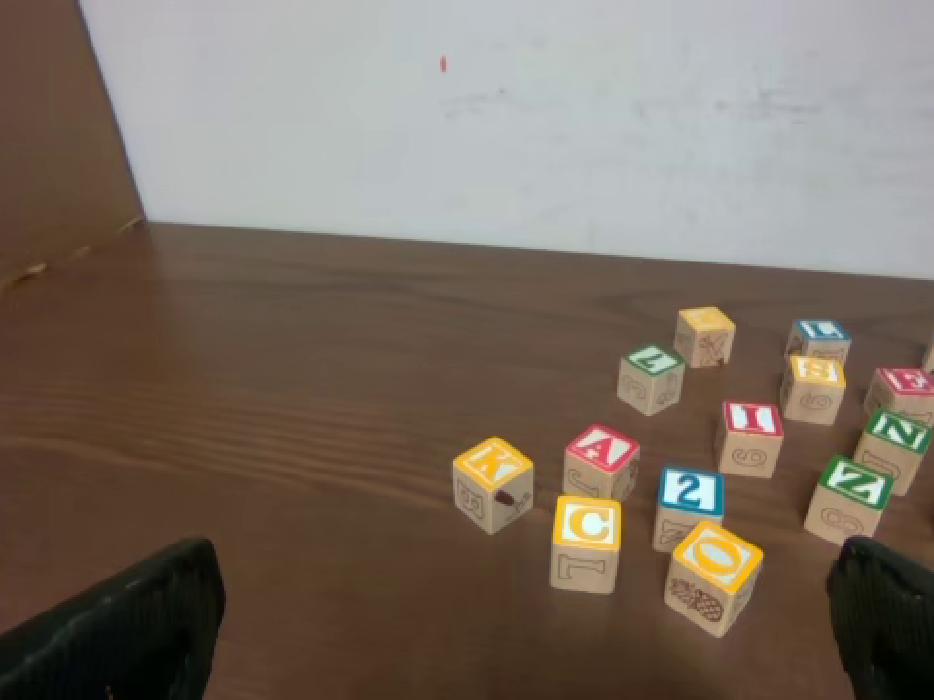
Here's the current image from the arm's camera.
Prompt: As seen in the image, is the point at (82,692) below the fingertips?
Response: Yes.

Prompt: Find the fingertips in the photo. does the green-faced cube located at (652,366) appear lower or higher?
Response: The green-faced cube located at (652,366) is higher in the photo.

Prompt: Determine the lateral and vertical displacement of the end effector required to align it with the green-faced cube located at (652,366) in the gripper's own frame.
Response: The gripper should go 3.2 inches right and 4.3 inches down.

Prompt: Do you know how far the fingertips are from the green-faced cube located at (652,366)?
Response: Something like 12.2 inches.

